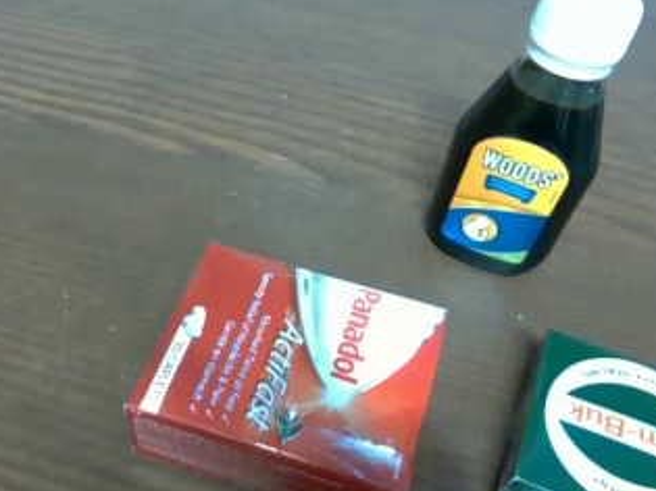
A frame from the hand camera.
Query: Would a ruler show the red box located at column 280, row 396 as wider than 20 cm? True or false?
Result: false
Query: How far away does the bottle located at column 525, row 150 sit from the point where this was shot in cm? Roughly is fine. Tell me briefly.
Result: Somewhere near 23 cm.
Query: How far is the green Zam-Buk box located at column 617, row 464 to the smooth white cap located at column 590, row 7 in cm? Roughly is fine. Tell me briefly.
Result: Looks like 14 cm.
